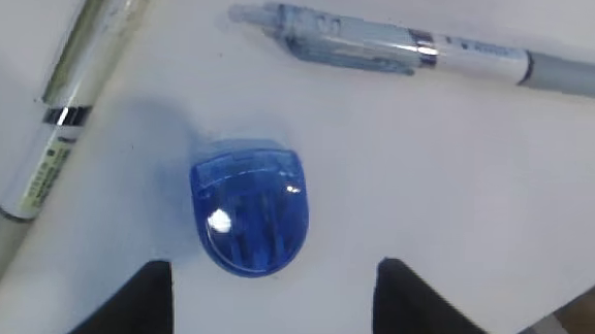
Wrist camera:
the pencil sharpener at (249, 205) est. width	36 millimeters.
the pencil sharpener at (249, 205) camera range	160 millimeters.
